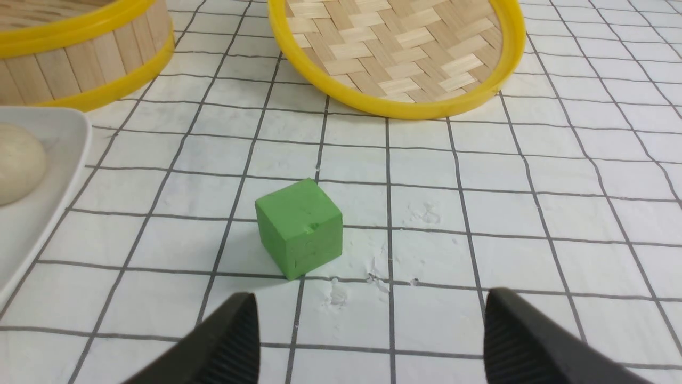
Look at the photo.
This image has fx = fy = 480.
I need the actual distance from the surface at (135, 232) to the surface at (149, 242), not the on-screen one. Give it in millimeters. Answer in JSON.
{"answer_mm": 13}

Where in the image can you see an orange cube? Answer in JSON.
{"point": null}

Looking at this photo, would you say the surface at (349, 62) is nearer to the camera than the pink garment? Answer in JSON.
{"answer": null}

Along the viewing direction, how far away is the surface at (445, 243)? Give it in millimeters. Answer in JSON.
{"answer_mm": 284}

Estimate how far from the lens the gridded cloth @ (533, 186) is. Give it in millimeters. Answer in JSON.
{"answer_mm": 325}

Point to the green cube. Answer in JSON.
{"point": [299, 228]}

